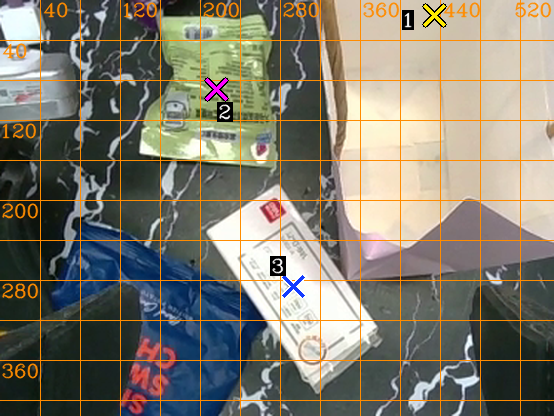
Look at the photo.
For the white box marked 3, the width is 5.4 cm.
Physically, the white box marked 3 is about 11.9 cm in length.
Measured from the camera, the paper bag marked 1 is 32.5 cm away.
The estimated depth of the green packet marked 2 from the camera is 38.7 cm.
